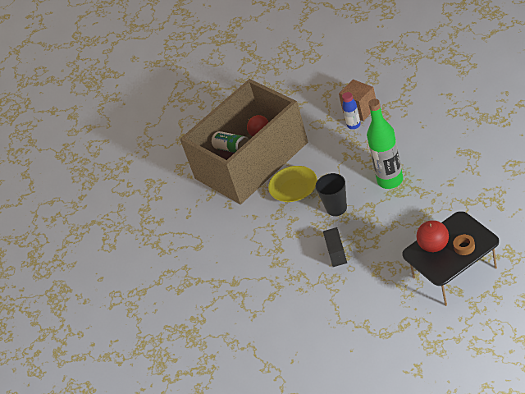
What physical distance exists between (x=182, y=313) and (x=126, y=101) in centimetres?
95.8

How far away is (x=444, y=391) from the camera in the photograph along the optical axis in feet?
9.323

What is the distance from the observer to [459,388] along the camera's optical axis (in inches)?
111.74

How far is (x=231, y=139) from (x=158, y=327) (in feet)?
1.964

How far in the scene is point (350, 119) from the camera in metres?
3.512

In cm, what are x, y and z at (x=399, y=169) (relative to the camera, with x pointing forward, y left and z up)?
(331.3, -38.8, 7.8)

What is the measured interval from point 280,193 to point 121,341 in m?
0.637

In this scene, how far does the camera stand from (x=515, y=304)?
2969 mm

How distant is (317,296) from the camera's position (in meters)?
3.130

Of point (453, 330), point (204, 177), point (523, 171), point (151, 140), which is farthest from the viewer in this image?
point (151, 140)

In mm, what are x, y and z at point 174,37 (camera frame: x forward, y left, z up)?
(4055, 305, 552)

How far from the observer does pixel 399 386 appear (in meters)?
2.882

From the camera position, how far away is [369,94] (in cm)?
352.7

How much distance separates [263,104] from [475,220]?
827 mm

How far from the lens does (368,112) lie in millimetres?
3560

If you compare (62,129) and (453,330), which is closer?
(453,330)

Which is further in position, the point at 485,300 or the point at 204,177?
the point at 204,177
